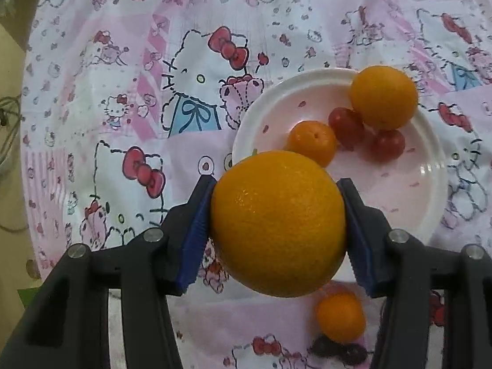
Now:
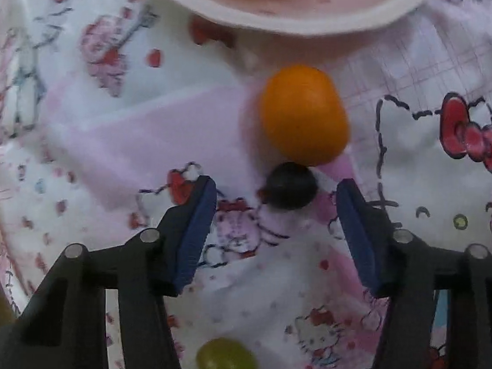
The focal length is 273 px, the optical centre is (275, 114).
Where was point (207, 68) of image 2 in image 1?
hidden
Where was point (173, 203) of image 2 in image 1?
[255, 353]
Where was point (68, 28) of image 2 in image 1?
hidden
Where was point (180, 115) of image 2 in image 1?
[265, 309]
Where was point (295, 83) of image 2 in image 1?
[342, 309]
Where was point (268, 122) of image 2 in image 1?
[324, 325]
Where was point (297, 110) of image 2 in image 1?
[341, 323]
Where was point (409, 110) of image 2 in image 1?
hidden
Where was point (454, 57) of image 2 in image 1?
hidden
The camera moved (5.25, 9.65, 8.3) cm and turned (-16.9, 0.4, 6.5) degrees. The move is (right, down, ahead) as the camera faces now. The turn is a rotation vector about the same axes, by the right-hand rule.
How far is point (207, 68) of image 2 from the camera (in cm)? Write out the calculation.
Same point in image 1: hidden, so can't triangulate
Depth by eye ≈ 13.6 cm
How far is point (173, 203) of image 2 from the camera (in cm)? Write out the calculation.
Same point in image 1: (255, 353)
Lens distortion: too large to triangulate
Depth by eye ≈ 12.4 cm
